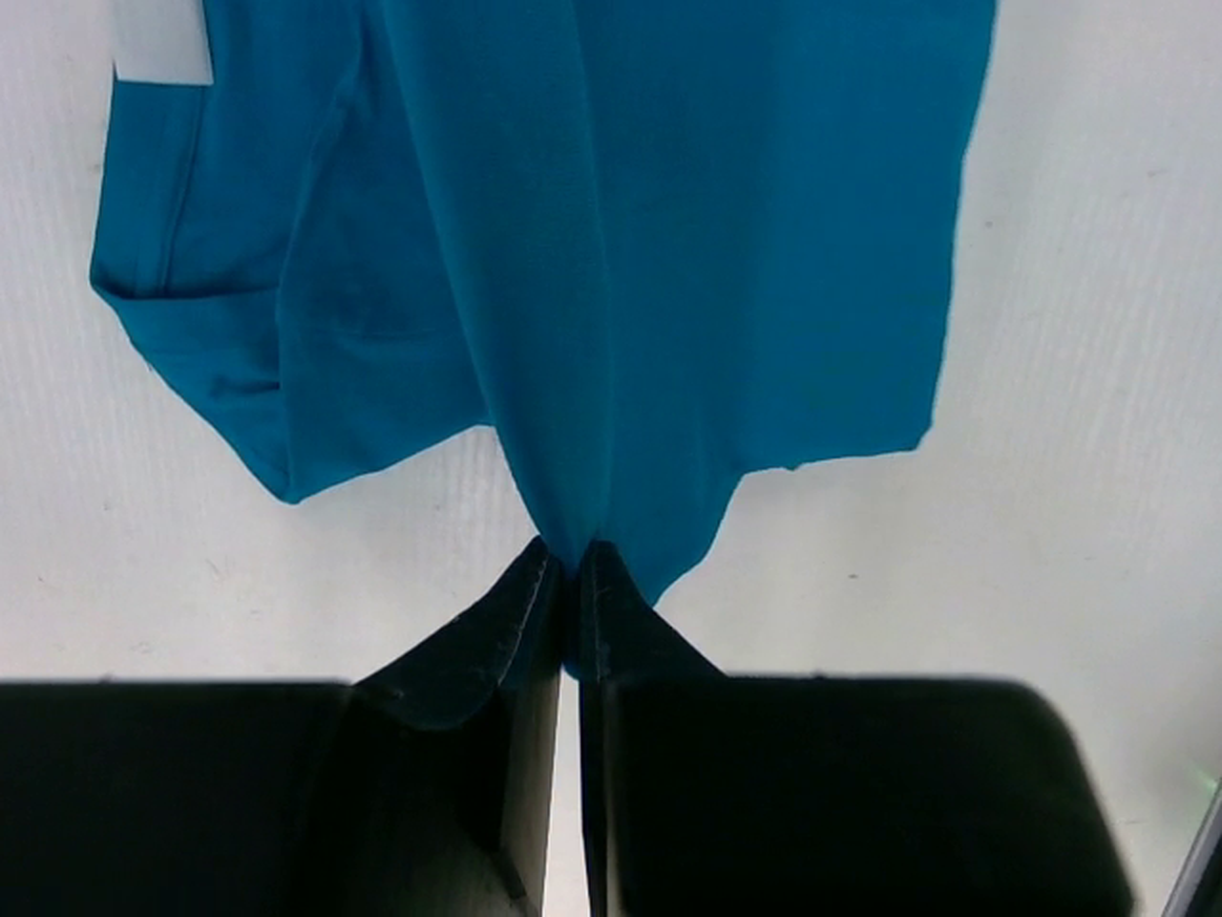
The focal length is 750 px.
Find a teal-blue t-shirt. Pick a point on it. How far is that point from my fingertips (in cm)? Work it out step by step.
Where the fingertips would meet: pixel (574, 556), depth ≈ 14.9 cm
Teal-blue t-shirt: pixel (638, 237), depth ≈ 22.5 cm
Forward = object depth - fingertip depth = 22.5 - 14.9 = 7.6 cm
Right of the fingertips ≈ 1.7 cm
Down from the fingertips ≈ -8.7 cm
Distance = √(forward² + right² + down²) = √(7.6² + 1.7² + (-8.7)²) = 11.7 cm
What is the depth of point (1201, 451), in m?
0.276
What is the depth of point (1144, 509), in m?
0.283
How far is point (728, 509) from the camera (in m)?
0.269
